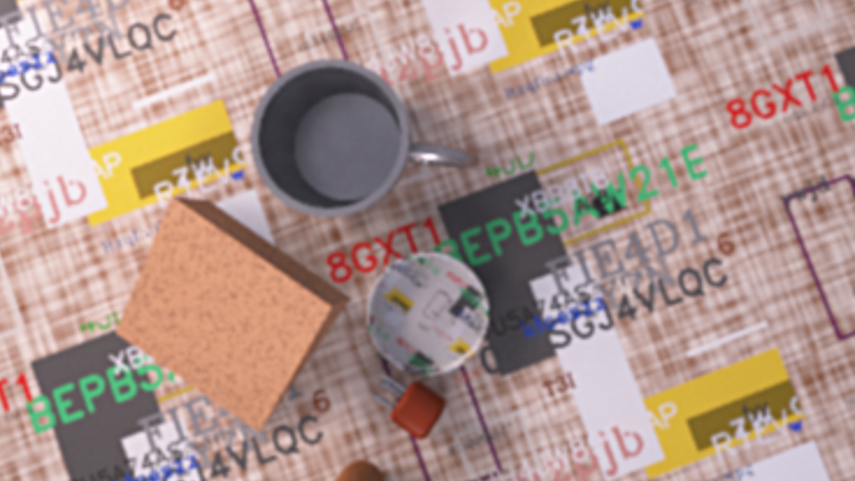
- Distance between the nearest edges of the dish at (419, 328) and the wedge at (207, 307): 1.3 cm
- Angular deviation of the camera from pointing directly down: 5 deg
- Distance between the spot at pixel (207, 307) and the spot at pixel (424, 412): 13.9 cm
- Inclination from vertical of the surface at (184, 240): 54 deg
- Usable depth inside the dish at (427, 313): 1.4 cm
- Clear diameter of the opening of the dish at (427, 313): 7.0 cm
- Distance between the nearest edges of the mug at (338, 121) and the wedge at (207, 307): 3.2 cm
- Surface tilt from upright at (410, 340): 90 deg
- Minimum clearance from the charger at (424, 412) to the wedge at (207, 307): 4.4 cm
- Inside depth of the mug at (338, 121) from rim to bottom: 6.6 cm
